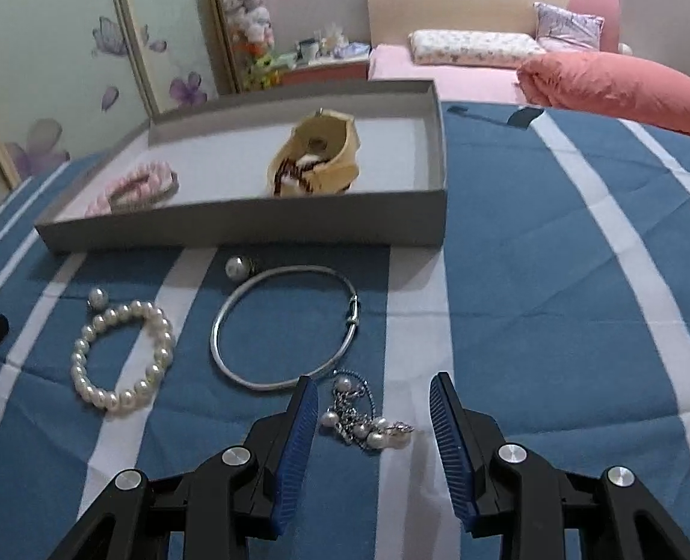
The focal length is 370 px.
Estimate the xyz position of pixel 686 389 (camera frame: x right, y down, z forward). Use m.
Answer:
(0.150, 0.048, 0.106)

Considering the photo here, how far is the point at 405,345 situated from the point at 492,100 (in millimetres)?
1263

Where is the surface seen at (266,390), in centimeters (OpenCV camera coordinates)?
(-3.2, 4.5, 14.5)

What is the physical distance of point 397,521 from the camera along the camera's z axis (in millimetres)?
102

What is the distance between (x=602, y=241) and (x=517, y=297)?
0.077 metres

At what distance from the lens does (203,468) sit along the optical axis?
0.071 m

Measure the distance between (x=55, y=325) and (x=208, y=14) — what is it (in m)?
2.191

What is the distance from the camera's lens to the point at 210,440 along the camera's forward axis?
13.1 cm

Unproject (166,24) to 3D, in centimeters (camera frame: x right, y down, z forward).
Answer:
(-86.3, -119.7, 129.2)

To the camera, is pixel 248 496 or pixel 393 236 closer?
pixel 248 496

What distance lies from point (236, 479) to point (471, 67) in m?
1.762

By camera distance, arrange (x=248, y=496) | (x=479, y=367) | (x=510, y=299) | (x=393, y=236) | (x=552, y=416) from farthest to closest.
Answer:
1. (x=393, y=236)
2. (x=510, y=299)
3. (x=479, y=367)
4. (x=552, y=416)
5. (x=248, y=496)

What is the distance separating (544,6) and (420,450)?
221.7 cm

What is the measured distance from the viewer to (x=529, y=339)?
0.143 meters

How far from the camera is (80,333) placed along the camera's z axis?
7.23 inches

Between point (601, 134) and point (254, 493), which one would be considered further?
point (601, 134)

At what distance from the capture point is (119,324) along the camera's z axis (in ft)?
0.602

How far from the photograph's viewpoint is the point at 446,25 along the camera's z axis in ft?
5.300

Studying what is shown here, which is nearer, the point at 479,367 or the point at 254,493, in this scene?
the point at 254,493

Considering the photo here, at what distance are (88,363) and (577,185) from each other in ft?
1.080

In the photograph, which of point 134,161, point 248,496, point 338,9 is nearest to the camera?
point 248,496

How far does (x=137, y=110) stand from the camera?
126.9cm

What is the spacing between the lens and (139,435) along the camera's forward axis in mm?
135
